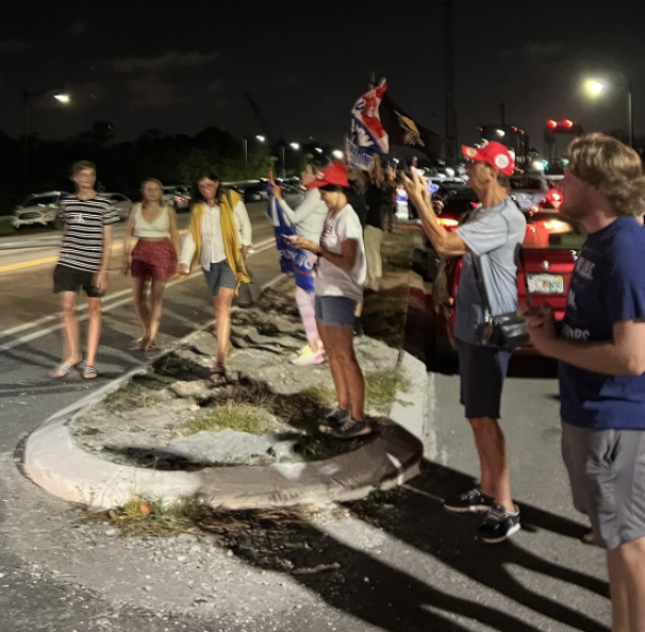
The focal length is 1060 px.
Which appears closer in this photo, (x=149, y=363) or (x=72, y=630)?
(x=72, y=630)

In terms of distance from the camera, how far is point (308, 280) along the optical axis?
9.58m

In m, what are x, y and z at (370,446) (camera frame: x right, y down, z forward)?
(0.30, 0.80, 6.52)

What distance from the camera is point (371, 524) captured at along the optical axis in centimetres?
551

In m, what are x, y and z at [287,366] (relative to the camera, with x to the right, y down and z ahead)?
(-0.31, 0.46, 9.56)

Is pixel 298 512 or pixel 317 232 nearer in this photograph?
pixel 298 512

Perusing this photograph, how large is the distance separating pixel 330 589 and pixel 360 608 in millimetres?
225

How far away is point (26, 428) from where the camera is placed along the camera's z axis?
24.5 feet

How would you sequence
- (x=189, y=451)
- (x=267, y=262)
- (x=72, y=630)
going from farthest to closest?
(x=267, y=262) → (x=189, y=451) → (x=72, y=630)

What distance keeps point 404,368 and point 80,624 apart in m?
5.60

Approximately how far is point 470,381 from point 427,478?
1.28 m

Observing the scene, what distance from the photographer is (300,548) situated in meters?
5.12

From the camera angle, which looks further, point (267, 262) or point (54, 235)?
point (54, 235)

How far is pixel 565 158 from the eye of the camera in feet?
11.8

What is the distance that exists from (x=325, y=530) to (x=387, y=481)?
2.91 feet

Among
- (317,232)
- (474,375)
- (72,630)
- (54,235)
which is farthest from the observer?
(54,235)

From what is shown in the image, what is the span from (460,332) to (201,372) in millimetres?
4268

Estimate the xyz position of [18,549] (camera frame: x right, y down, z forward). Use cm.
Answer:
(-144, 111, 505)

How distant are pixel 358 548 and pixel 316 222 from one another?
15.2ft

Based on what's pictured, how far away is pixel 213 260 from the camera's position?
30.8 ft

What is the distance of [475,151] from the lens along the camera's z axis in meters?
5.30

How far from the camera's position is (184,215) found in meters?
48.4

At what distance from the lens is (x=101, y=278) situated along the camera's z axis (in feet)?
30.5
